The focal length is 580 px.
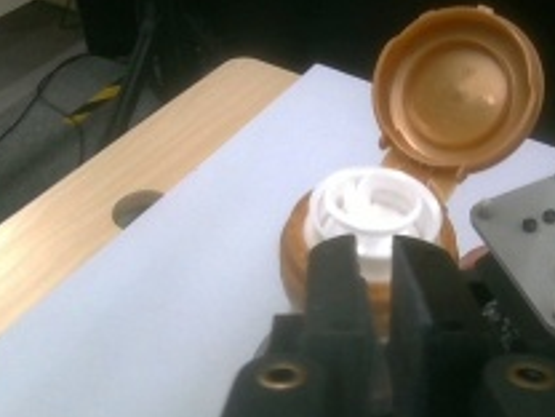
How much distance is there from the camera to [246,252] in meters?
0.437

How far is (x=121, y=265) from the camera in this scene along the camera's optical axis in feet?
1.400

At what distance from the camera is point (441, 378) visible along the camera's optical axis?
0.244ft

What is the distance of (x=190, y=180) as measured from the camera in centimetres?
49.2

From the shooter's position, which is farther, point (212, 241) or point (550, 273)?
point (212, 241)

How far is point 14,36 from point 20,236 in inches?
69.05

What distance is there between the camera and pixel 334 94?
58.3 centimetres

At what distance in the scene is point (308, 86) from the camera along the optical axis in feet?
1.942

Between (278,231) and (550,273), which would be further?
(278,231)

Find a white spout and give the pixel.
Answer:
(377, 201)

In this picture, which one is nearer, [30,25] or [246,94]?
[246,94]

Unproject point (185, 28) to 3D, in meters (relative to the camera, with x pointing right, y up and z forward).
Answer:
(-0.230, 0.456, 1.528)

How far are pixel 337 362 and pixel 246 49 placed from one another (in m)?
1.294

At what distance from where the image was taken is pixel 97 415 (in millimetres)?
345

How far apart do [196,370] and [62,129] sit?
4.697 feet

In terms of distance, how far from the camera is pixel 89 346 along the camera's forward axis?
0.380 m

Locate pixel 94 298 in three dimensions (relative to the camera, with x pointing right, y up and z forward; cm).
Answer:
(-12.5, -6.2, 40.6)

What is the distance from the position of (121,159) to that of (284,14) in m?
0.728
